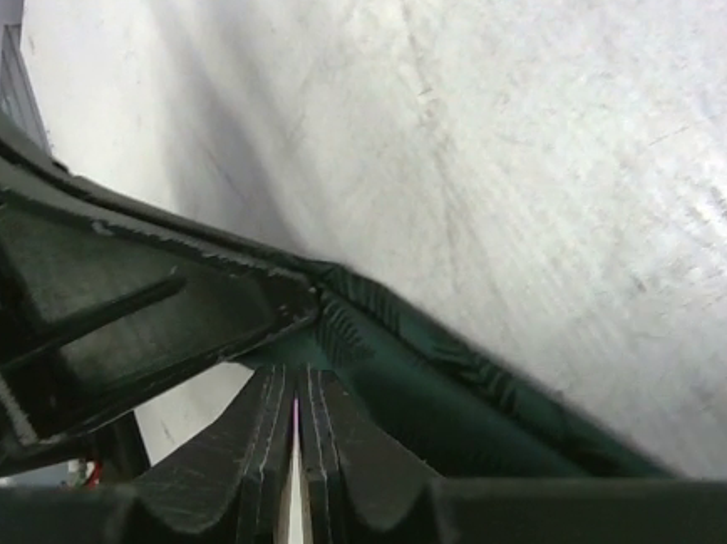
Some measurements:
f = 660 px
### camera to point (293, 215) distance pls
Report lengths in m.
It's roughly 0.194 m from the lens.

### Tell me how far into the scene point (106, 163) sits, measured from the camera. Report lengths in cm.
32.7 cm or so.

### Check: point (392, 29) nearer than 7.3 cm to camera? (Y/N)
N

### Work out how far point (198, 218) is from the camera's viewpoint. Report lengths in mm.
I'd say 247 mm.

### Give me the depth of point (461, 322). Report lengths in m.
That's 0.146 m.

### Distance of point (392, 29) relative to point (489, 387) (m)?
Estimated: 0.083 m.

